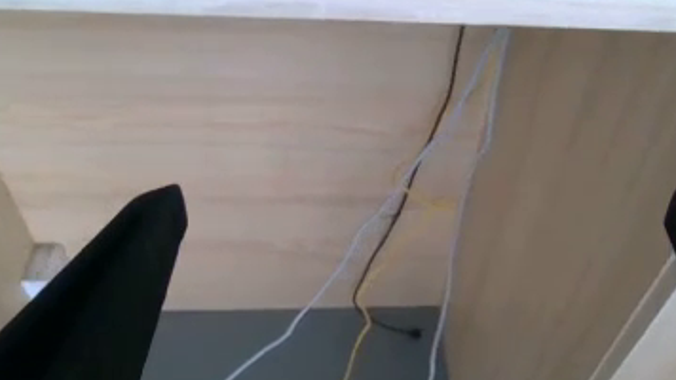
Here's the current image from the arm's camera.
The distance from the camera to the surface at [221, 147] is 99 cm.
From the lens, the surface at [642, 189] is about 50 cm away.
The distance from the camera to the surface at [69, 50] is 88 cm.
The estimated depth of the surface at [314, 352] from the camera is 121 cm.
Taking depth into account, the surface at [69, 50] and the surface at [221, 147] are 24 cm apart.
When the surface at [431, 236] and the surface at [642, 196] are compared by distance to the camera, the closer is the surface at [642, 196].
Seen from the camera, the surface at [37, 209] lies at a depth of 108 cm.
